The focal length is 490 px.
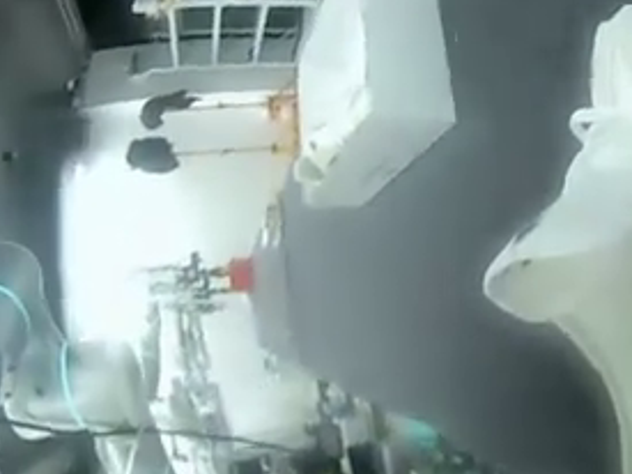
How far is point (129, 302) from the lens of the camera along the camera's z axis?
174.9cm

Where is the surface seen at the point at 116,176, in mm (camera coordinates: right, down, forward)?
(-2097, -705, 4758)

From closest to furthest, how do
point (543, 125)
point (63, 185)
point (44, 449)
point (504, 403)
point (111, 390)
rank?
point (543, 125)
point (504, 403)
point (111, 390)
point (44, 449)
point (63, 185)

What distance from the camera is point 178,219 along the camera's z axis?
186.37 inches

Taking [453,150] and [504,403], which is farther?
[453,150]

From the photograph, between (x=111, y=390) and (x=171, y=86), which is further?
(x=171, y=86)

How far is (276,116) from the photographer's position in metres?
5.132

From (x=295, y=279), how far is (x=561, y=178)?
1376 millimetres

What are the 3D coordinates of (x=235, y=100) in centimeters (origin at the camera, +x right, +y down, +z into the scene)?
(-90.8, -147.6, 506.4)

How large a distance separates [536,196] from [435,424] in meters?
0.362

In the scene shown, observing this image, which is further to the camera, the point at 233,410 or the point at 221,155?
the point at 221,155

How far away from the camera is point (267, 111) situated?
5135 mm

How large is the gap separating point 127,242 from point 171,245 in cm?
46.3

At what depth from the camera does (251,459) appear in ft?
12.662

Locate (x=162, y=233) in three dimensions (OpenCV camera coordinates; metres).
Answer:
(-1.537, -0.087, 4.685)

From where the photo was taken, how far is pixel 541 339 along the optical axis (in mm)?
370

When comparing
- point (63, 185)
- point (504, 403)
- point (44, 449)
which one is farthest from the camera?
point (63, 185)

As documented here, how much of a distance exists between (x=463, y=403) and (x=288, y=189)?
51.29 inches

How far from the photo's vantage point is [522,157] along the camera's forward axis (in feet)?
1.285

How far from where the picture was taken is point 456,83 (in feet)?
1.657

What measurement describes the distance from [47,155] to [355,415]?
4.140 m

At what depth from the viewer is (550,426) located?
0.353 meters

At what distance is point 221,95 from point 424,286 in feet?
15.948
